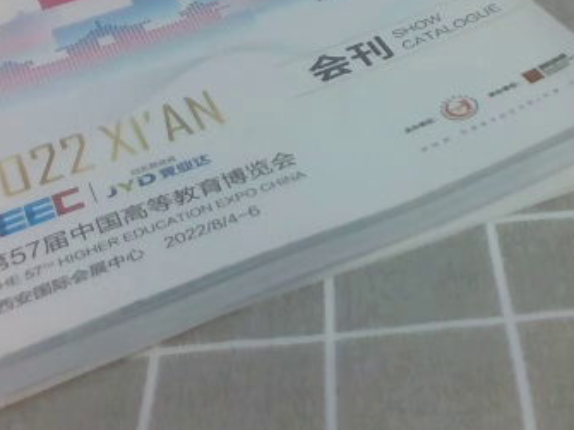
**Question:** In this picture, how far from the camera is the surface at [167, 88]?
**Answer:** around 34.5 centimeters

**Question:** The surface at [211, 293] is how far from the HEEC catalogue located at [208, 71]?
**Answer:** around 9.3 centimeters

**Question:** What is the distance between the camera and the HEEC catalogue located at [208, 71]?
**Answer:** around 34.8 centimeters

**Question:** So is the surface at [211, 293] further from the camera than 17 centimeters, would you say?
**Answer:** yes

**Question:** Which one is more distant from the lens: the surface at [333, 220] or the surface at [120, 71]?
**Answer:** the surface at [120, 71]

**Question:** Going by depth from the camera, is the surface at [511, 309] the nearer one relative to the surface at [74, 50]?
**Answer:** yes

